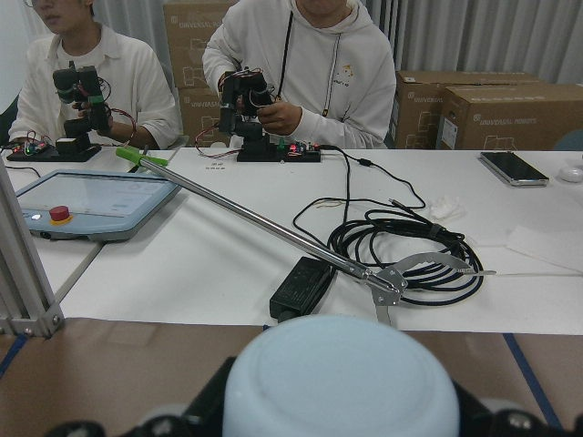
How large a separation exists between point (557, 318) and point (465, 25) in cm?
284.6

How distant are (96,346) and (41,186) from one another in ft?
1.789

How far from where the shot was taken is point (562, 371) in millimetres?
372

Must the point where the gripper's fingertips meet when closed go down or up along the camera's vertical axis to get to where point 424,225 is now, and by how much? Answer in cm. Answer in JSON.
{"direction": "up", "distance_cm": 4.4}

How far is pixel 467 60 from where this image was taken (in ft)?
9.714

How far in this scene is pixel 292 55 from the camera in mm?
1169

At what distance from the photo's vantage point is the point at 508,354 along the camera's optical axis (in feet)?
1.283

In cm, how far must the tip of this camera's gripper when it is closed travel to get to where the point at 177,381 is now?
25.6

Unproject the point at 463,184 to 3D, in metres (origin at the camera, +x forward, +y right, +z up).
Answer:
(0.867, 0.343, 0.065)

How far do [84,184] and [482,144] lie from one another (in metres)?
2.162

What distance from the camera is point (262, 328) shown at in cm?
42.3

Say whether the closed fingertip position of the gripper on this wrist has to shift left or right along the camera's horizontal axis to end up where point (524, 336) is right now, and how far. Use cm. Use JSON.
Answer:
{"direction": "right", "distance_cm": 21.1}

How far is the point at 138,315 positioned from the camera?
0.547 metres

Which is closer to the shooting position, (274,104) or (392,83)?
(274,104)

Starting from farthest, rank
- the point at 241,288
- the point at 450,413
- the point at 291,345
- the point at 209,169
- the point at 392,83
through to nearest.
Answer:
the point at 392,83
the point at 209,169
the point at 241,288
the point at 291,345
the point at 450,413

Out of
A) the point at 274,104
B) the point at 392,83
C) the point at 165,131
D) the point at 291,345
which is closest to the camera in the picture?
the point at 291,345

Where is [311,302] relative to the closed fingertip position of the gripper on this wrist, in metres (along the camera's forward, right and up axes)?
(0.378, 0.008, -0.051)

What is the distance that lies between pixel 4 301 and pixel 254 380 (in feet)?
1.244

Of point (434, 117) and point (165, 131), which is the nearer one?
point (165, 131)

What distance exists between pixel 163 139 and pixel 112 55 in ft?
0.914

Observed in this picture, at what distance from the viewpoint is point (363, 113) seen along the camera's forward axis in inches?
49.08

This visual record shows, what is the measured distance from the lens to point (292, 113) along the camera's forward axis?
1.096 meters

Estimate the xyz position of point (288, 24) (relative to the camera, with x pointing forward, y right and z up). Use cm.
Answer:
(113.8, -2.3, 51.9)

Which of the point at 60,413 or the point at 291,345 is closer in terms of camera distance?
the point at 291,345

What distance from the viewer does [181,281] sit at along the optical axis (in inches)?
23.85

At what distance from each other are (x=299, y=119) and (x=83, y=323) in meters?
0.811

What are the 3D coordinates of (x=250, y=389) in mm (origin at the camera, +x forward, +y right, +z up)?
(120, -13, -49)
